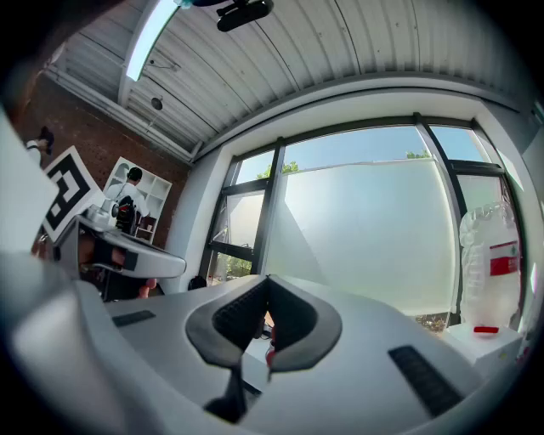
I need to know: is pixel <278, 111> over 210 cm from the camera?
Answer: No
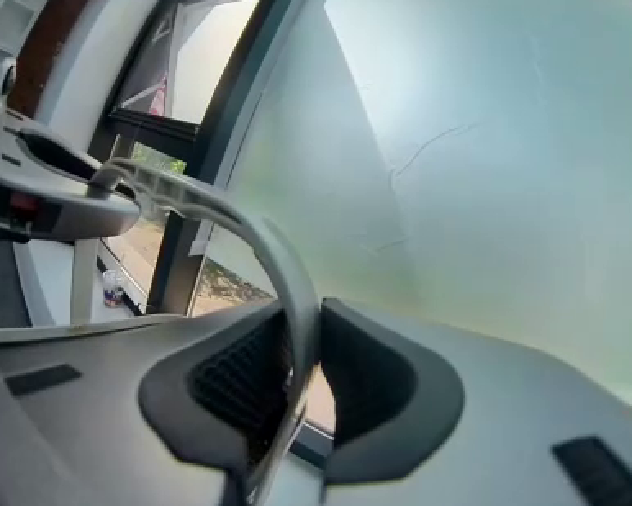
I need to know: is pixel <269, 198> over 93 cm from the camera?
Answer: No
